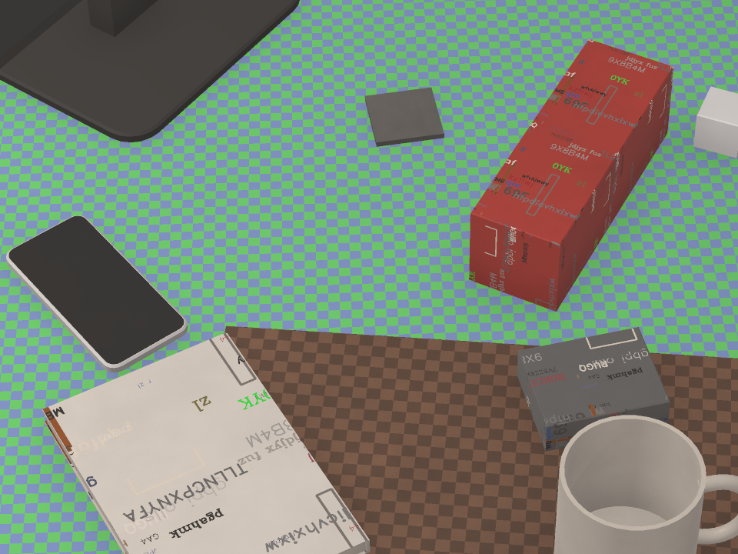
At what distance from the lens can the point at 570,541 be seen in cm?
155.2

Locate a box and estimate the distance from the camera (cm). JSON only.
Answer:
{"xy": [590, 383], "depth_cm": 167.4}

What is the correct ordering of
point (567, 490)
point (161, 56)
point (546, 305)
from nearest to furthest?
point (567, 490)
point (546, 305)
point (161, 56)

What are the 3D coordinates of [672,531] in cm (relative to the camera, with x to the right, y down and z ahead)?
(18.5, 15.5, 151.8)

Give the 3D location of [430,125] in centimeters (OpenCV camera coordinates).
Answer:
(4.7, -11.5, 188.1)

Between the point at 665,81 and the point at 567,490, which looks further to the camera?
the point at 665,81

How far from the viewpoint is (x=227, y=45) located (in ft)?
6.358

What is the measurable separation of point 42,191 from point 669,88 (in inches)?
18.54

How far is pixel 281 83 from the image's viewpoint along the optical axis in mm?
1922

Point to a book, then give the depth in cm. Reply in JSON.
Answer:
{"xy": [200, 462], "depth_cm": 165.2}

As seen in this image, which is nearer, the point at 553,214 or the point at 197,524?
the point at 197,524

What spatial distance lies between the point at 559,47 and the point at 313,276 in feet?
1.003

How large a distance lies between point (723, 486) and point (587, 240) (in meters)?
0.278

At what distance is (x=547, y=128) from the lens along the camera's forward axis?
1.783 metres

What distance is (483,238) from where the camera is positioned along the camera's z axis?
1.740m

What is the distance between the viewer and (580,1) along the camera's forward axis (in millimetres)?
1981

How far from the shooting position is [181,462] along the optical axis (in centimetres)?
165.2

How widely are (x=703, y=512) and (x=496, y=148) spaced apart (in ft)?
1.198

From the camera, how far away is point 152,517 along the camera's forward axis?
63.83 inches
